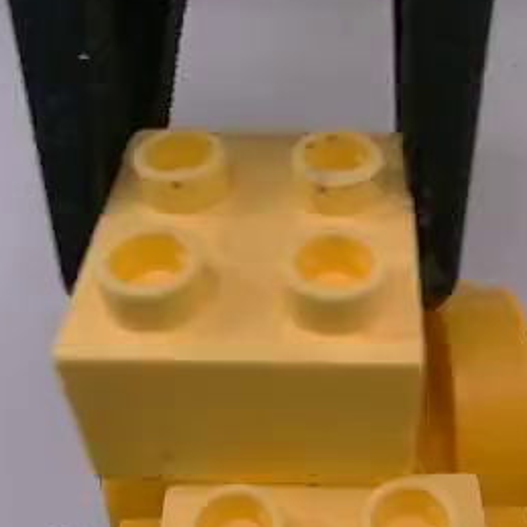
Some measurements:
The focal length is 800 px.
Prompt: How wide should I open the fingers to get around the yellow four-stud block seen at (247,412), in m?
Response: 0.032 m

Prompt: distance from camera to the yellow four-stud block seen at (247,412), in m?
Response: 0.074 m

